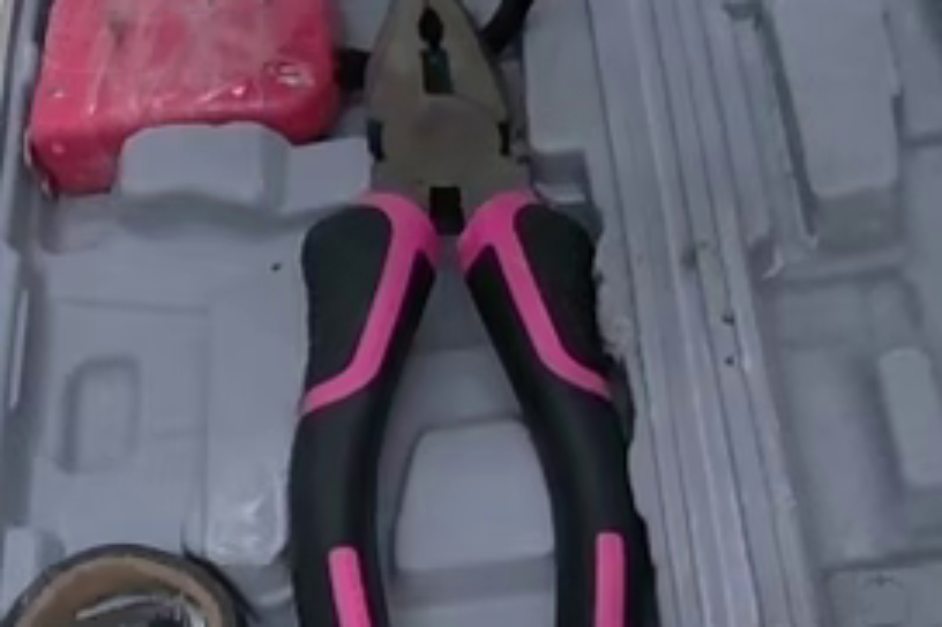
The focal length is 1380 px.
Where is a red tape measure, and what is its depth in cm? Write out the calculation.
Position in the image: (174, 29)
Edge pixels: (38, 74), (334, 1)
Apparent size = √((334 - 38)² + (74 - 1)²) = 305 px
Actual size ≈ 5.8 cm
Distance = focal length × actual size / apparent size = 1380 × 5.8 / 305 = 26.2 cm
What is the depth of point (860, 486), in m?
0.212
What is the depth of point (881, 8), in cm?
24.5
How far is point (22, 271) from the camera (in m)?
0.248
